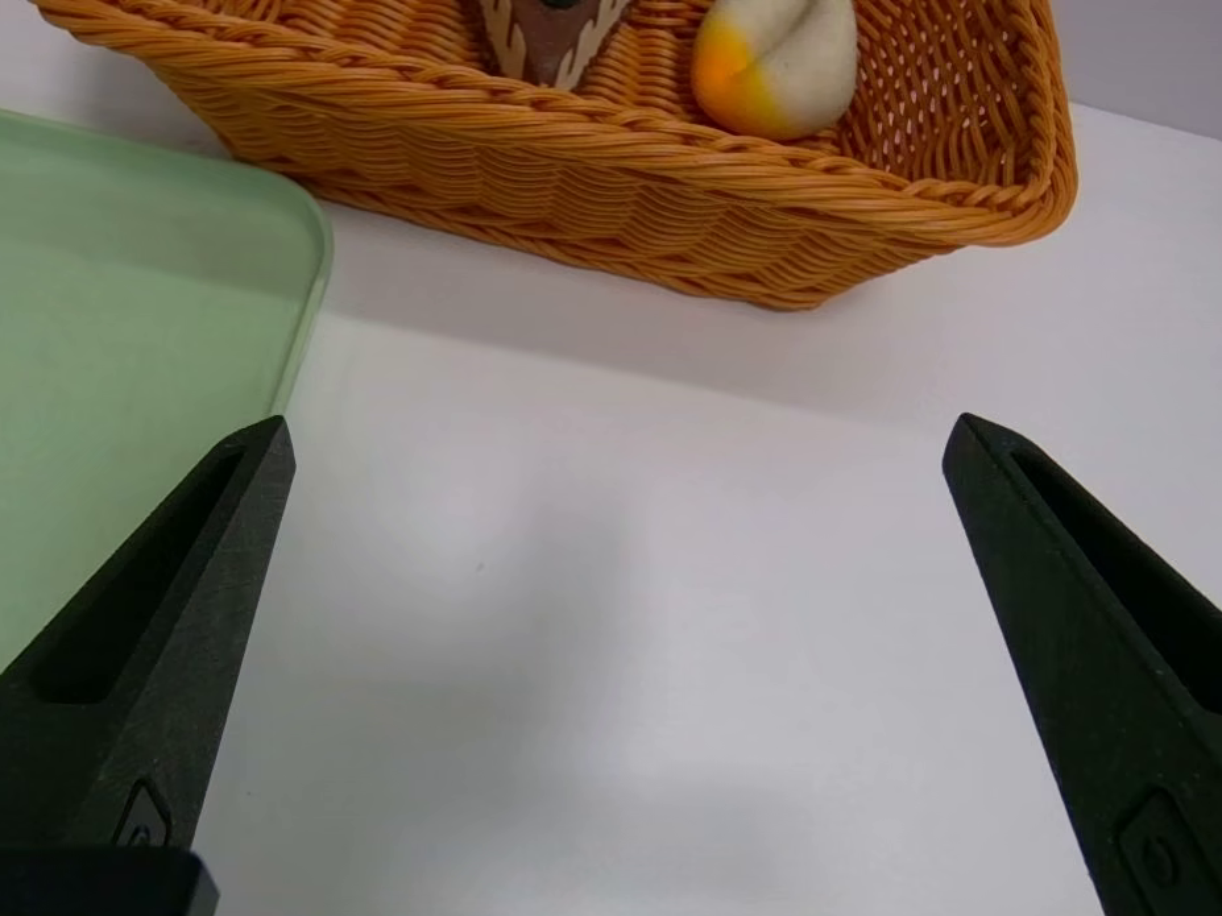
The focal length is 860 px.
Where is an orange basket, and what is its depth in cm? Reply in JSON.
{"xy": [344, 94], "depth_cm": 21.7}
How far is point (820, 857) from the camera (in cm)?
23.4
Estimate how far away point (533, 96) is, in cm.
21.9
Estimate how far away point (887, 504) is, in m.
0.288
